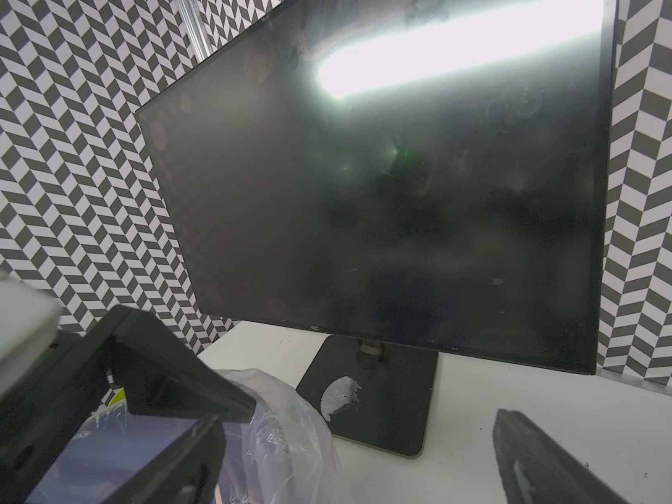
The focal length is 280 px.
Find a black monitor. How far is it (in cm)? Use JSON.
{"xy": [380, 149], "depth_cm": 26.8}
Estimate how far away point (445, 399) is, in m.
0.450
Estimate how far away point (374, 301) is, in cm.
32.7
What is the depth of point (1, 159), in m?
0.461
